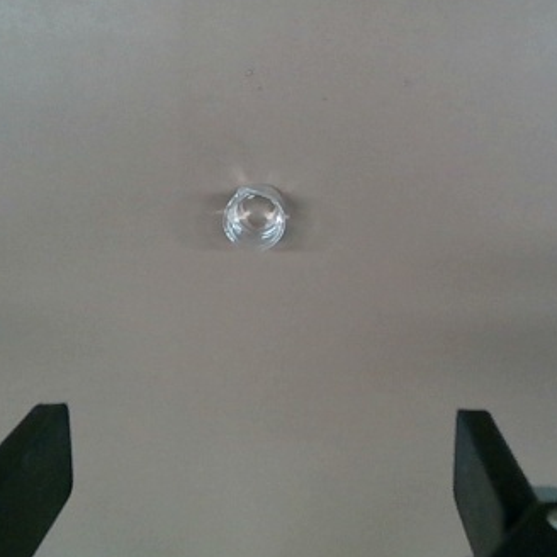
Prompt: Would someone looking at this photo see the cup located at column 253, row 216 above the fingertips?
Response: yes

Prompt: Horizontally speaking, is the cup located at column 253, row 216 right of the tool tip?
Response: no

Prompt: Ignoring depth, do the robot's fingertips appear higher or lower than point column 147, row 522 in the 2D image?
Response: higher

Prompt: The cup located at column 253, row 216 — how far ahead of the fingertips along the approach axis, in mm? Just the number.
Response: 408

